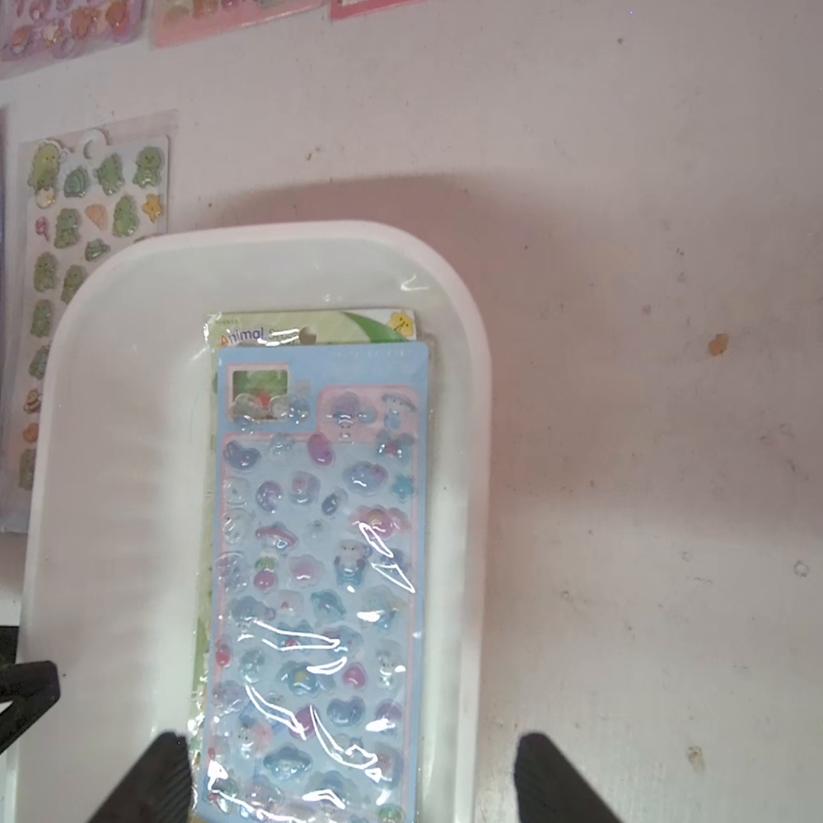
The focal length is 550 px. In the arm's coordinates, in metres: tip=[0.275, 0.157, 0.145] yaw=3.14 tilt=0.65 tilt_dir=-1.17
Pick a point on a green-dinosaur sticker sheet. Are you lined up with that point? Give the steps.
Green-dinosaur sticker sheet: pixel (91, 188)
Where the gripper would land if lowered vertically: (450, 630)
Error right in the image ~ -0.186 m
Error up in the image ~ 0.206 m
Image right, in the arm's axes = (cos(yaw), sin(yaw)) = (cos(3.14), sin(3.14)) = (-1.000, 0.002)
Image up, in the arm's axes = (-sin(yaw), cos(yaw)) = (-0.002, -1.000)
Move = error right * image right + error up * image up = -0.186 * (-1.000, 0.002) + 0.206 * (-0.002, -1.000) = (0.186, -0.206) m
Target = tip + move = (0.275, 0.157) + (0.186, -0.206) = (0.461, -0.049) m
Length of the move = sqrt(0.186**2 + (-0.206)**2) = 0.278 m
Lined up (within 0.02 m)? 0.278 >= 0.02, so no
